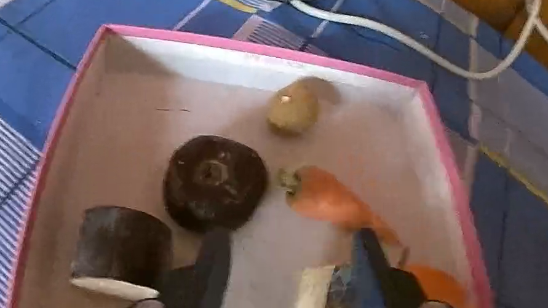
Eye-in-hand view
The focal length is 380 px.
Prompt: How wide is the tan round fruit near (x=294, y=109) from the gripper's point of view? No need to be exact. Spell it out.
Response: three centimetres

